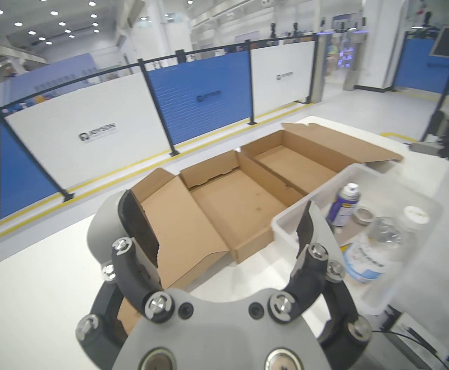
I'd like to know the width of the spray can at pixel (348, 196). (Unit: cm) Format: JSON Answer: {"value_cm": 4.1}
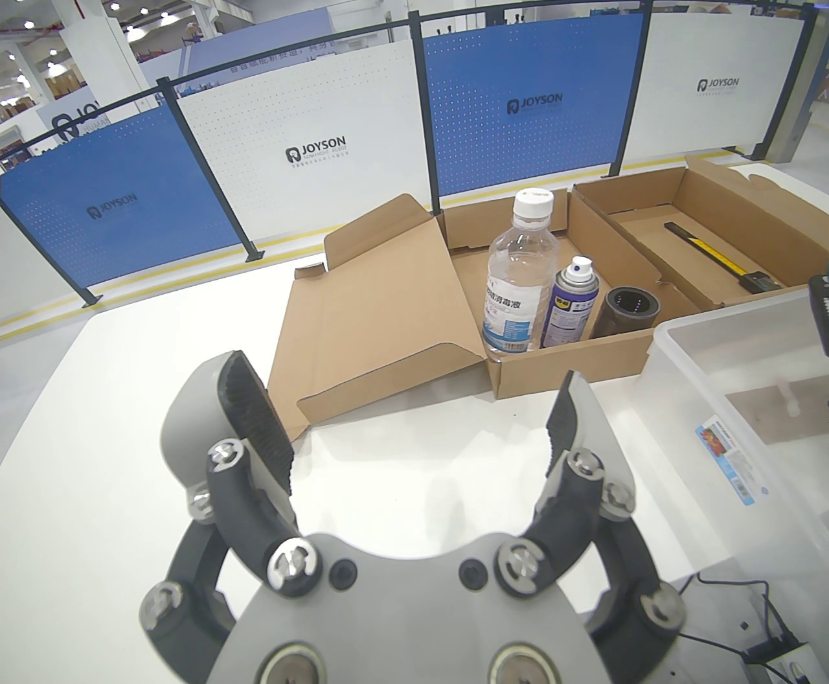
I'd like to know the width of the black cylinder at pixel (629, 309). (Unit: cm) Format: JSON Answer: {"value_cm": 5.6}
